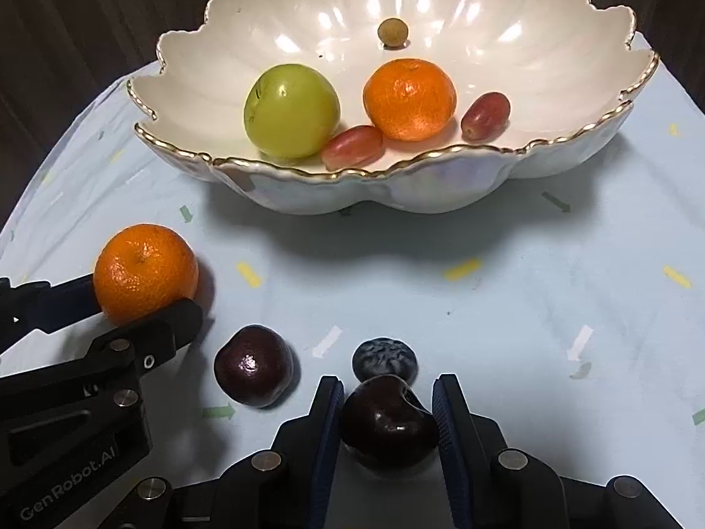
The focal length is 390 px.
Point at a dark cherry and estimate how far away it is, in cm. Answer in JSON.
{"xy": [386, 427], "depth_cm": 10.1}
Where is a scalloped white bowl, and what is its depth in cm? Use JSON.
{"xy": [524, 36], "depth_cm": 21.8}
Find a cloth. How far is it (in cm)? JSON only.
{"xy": [614, 307], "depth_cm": 13.7}
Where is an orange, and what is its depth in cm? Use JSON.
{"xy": [407, 96], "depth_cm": 16.3}
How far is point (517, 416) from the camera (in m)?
0.124
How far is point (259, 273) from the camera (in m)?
0.167
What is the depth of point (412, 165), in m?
0.098
